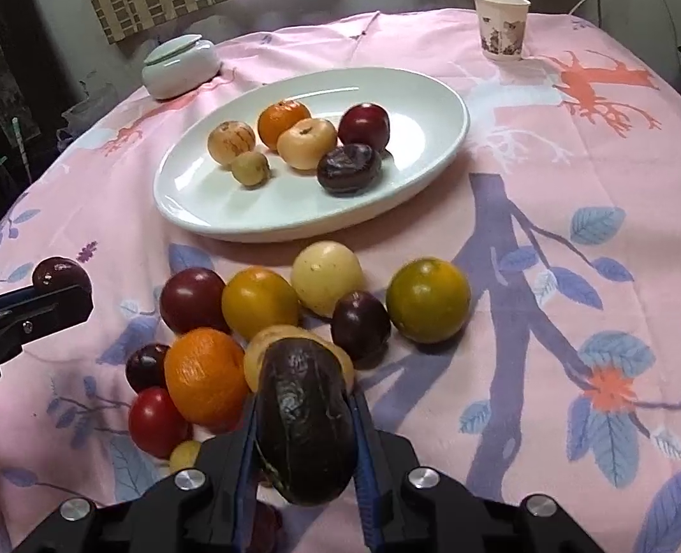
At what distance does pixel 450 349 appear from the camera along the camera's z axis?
0.18 metres

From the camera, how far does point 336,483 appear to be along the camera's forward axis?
0.09m

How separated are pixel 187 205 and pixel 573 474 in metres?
0.30

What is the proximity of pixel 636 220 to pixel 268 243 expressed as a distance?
243 millimetres

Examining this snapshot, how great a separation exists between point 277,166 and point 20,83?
1.65 m

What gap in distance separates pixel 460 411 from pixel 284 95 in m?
0.35

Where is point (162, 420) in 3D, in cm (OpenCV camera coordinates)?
(-7.9, 6.4, 15.3)

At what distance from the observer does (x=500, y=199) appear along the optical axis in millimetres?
237

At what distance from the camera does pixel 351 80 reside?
0.36m

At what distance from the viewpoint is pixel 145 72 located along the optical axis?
1.774 feet

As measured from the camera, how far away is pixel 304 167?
0.935ft

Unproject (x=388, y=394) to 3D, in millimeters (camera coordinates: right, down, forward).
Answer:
(22, 52, 169)

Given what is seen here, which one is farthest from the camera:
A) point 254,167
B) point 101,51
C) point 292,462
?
point 101,51

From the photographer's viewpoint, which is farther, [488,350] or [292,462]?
[488,350]

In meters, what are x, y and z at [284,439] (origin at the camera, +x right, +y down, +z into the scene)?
(-0.014, 0.041, 0.092)

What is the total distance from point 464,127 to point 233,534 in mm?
262

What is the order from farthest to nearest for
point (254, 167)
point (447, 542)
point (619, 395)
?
point (254, 167) → point (619, 395) → point (447, 542)

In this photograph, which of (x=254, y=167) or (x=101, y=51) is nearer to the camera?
(x=254, y=167)

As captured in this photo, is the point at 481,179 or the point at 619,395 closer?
the point at 619,395

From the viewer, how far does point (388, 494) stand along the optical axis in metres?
0.07

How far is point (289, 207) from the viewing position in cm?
26.8

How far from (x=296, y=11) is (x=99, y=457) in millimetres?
1290

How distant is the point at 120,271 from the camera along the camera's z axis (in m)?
0.27
